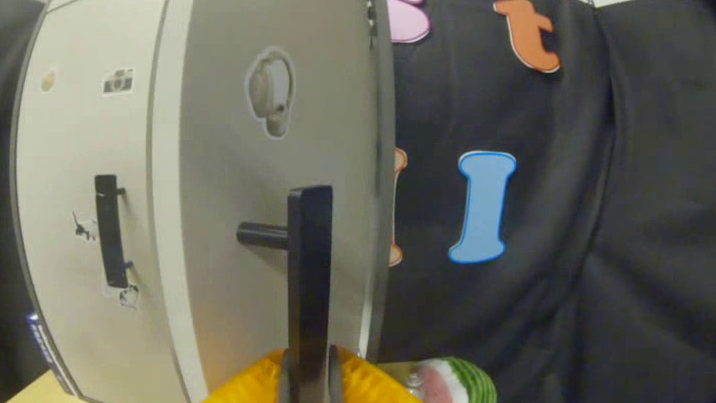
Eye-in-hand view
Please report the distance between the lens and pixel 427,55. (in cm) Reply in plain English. The z-distance from the camera to pixel 427,55 is 35.5 cm.
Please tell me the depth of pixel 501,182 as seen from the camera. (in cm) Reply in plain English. From the viewpoint of this photo, pixel 501,182 is 39.2 cm away.
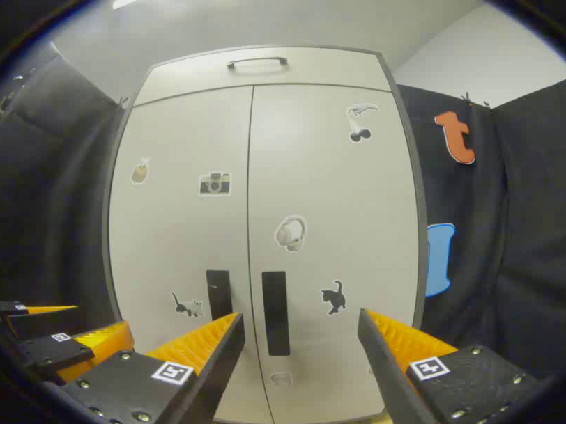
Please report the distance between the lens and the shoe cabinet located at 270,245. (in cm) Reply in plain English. The z-distance from the camera to the shoe cabinet located at 270,245 is 28.3 cm.
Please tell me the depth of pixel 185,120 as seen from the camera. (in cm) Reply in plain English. From the viewpoint of this photo, pixel 185,120 is 31.6 cm away.
